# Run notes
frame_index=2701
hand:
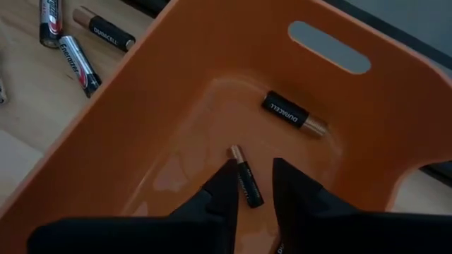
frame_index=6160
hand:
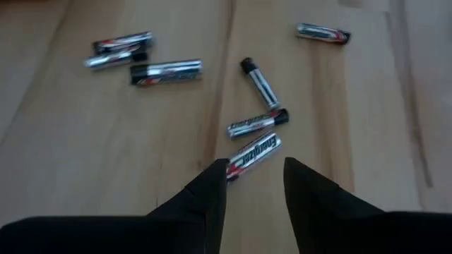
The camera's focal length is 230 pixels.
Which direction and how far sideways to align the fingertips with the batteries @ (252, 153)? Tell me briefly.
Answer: For the batteries @ (252, 153): 5 mm to the right.
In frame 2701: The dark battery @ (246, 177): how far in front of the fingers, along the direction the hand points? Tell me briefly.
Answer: 36 mm from the fingertips.
